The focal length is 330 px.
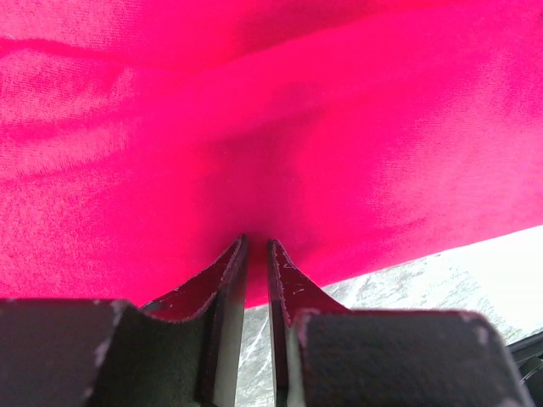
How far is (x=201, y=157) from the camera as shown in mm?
127

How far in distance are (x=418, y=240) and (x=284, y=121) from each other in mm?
113

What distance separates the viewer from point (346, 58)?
0.13 m

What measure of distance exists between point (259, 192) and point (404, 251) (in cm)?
10.0

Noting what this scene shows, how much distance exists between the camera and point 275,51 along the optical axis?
119mm

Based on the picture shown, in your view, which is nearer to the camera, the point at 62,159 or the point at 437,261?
the point at 62,159

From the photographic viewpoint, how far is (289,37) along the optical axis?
4.68 inches

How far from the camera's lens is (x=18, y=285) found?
12.5 cm

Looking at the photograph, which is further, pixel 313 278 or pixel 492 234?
pixel 492 234

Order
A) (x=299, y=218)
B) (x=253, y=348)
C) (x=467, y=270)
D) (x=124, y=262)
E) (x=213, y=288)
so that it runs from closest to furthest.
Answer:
(x=213, y=288)
(x=124, y=262)
(x=299, y=218)
(x=253, y=348)
(x=467, y=270)

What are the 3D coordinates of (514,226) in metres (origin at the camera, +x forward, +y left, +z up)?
(0.215, -0.160, -0.014)

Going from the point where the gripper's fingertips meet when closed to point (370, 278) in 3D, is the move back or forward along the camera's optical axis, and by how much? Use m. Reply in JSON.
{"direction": "forward", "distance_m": 0.049}

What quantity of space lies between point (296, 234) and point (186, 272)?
54mm

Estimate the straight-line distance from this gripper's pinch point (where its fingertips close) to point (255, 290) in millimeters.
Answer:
32

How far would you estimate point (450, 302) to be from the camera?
0.24 m

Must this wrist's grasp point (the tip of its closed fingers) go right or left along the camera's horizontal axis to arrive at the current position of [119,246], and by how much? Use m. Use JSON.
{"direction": "left", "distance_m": 0.055}

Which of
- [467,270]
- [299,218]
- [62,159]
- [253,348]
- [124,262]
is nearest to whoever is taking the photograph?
[62,159]

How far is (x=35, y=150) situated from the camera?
0.11 meters

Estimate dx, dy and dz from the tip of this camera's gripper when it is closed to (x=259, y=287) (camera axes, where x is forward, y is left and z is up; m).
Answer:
(0.019, 0.000, -0.024)

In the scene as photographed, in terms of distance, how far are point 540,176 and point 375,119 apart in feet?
0.43

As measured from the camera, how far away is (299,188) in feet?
0.49

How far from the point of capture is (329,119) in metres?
0.14

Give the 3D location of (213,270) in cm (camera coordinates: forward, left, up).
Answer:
(10.3, 1.8, -2.0)

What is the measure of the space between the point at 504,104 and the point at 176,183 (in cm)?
16.5

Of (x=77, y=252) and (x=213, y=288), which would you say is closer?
(x=213, y=288)

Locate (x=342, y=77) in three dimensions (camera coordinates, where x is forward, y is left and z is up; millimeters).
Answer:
(132, -29, 51)

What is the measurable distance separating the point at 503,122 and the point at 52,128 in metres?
0.20
